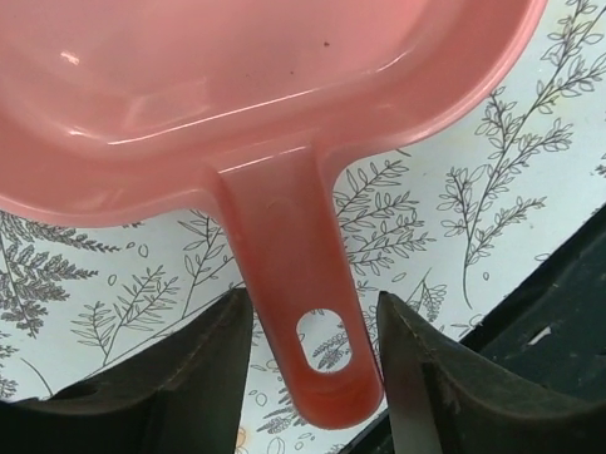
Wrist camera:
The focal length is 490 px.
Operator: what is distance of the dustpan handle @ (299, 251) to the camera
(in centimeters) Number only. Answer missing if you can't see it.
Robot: 12.2
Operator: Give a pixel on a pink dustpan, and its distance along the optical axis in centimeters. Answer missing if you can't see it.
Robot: (241, 50), 12.7 cm
